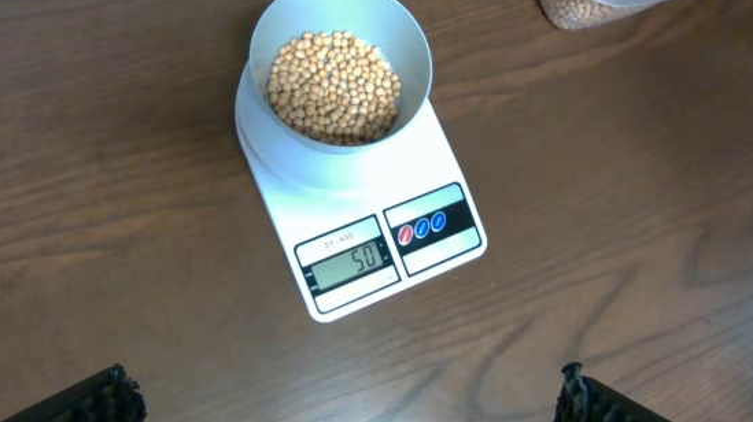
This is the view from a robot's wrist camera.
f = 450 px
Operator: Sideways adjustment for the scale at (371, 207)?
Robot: right: 14 mm
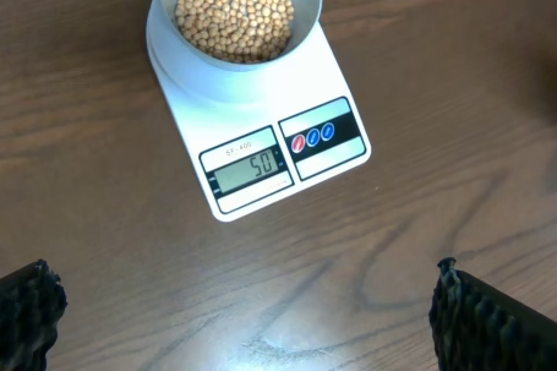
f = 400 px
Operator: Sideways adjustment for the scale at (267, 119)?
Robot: right: 14 mm
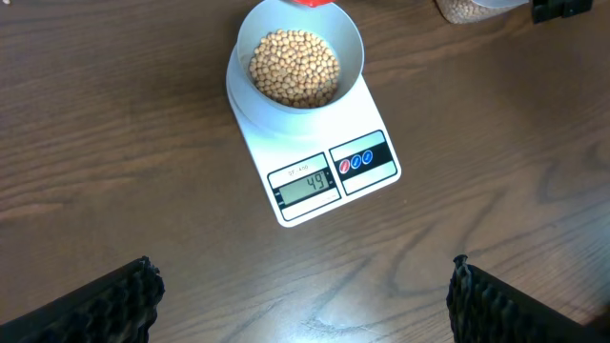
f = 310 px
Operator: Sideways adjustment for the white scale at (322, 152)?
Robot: right: 16 mm
